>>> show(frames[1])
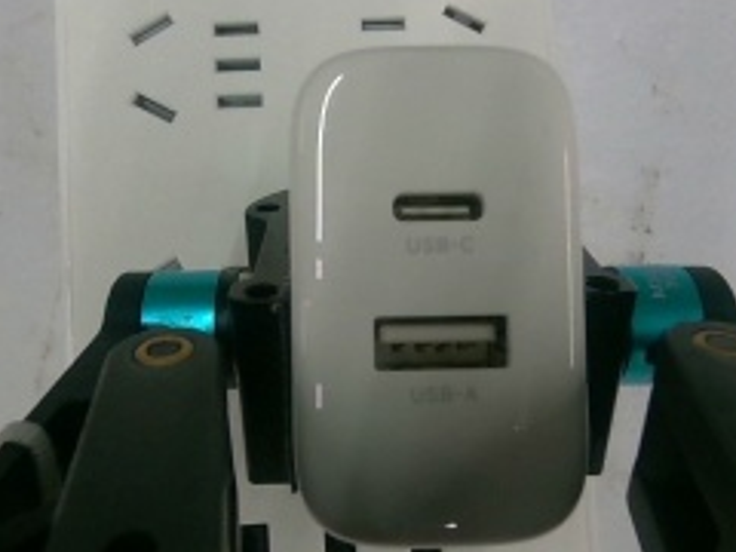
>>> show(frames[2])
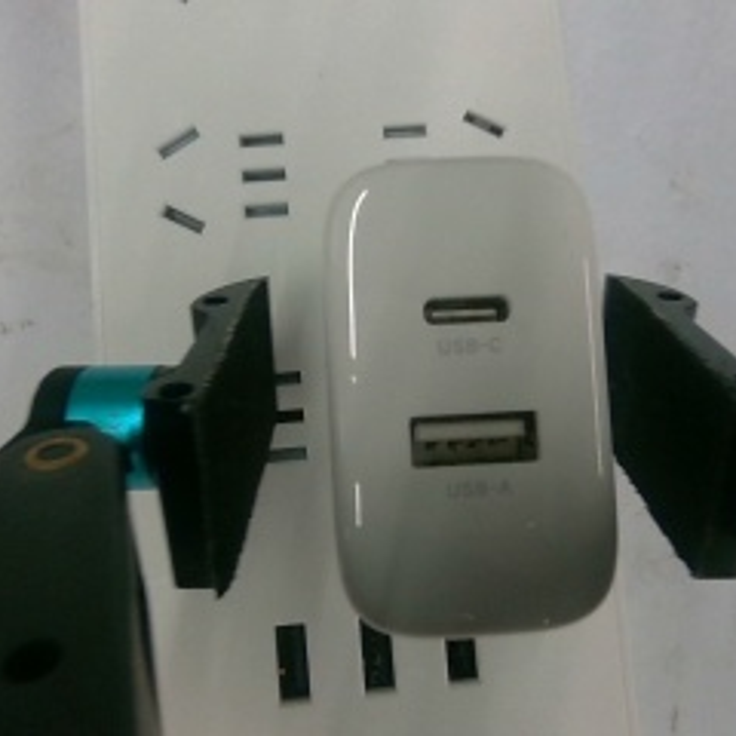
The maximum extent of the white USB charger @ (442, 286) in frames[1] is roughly 5.8cm.
